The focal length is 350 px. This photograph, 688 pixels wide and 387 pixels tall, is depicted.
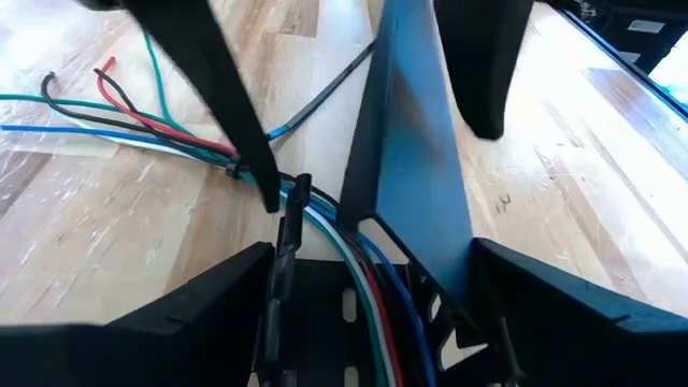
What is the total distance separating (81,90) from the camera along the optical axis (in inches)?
7.58

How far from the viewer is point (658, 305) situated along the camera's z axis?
14.4 cm

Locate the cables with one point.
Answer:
(133, 116)

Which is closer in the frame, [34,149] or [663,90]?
[34,149]

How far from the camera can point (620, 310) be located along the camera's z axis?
0.207 feet

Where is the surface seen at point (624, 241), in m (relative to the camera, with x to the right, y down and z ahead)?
(0.134, 0.022, 0.167)

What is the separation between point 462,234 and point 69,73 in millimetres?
237

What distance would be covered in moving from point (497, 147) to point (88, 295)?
208 mm

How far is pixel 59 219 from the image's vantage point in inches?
5.31

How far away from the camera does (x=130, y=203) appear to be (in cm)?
14.4

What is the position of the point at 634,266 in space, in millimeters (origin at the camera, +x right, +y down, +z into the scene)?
(131, 32, 157)

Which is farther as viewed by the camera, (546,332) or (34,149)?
(34,149)

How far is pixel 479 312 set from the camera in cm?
9.6

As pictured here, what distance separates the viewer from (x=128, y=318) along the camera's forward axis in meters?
0.060

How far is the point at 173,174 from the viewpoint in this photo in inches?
6.23

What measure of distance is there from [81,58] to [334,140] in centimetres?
17.0

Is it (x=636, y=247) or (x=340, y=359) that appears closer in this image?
(x=340, y=359)

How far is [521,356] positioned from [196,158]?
0.153 m
